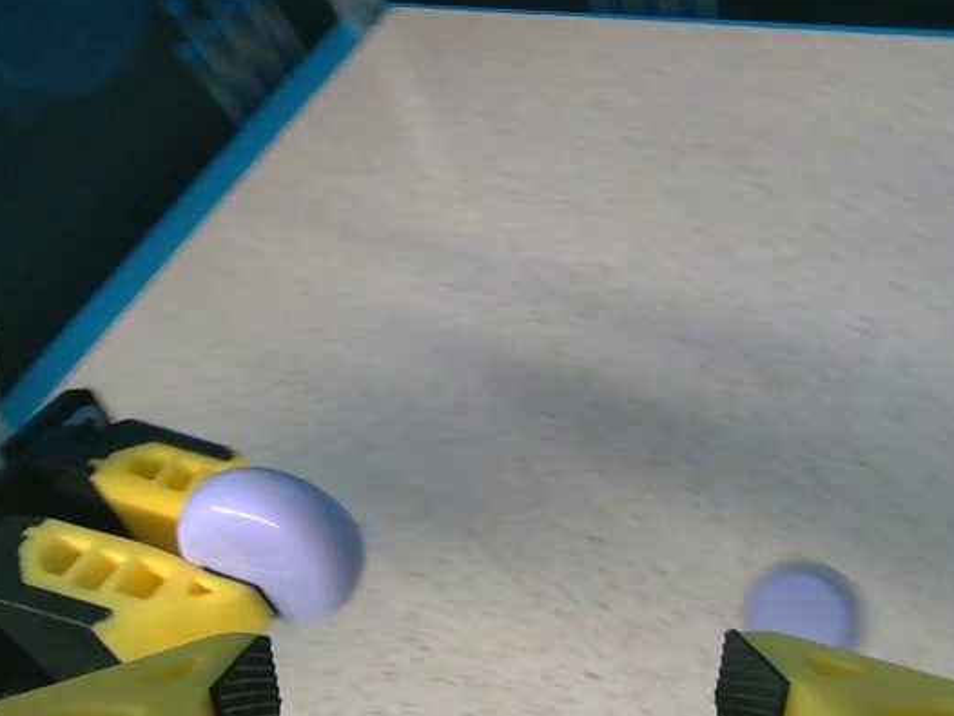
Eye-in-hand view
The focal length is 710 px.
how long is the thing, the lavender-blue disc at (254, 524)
about 4.7 centimeters
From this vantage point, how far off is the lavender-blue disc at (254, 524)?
about 17.2 centimeters
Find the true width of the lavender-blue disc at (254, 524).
about 2.9 centimeters
